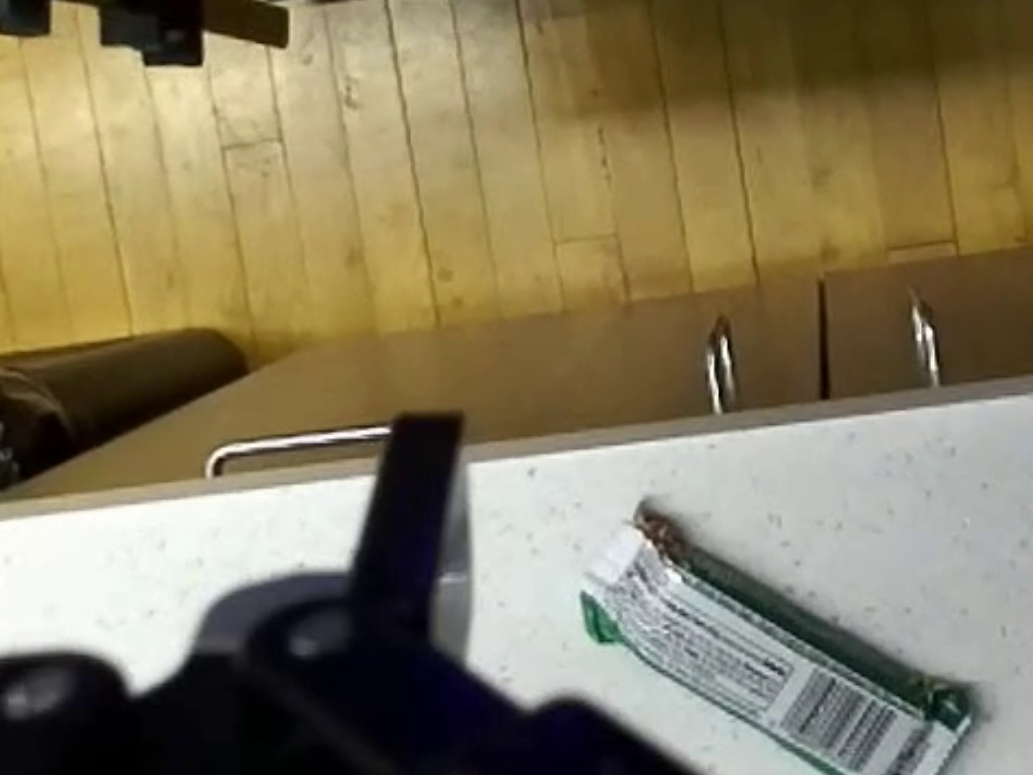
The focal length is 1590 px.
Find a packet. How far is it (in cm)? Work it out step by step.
Location: (776, 669)
Edges: (598, 565), (951, 767)
Size in pixels = √((951 - 598)² + (767 - 565)²) = 407 px
Actual size ≈ 13.6 cm
Distance = focal length × actual size / size in pixels = 1590 × 13.6 / 407 = 53.1 cm
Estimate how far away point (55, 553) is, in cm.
58.6
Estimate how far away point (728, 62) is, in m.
1.39
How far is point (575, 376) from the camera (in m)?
0.96
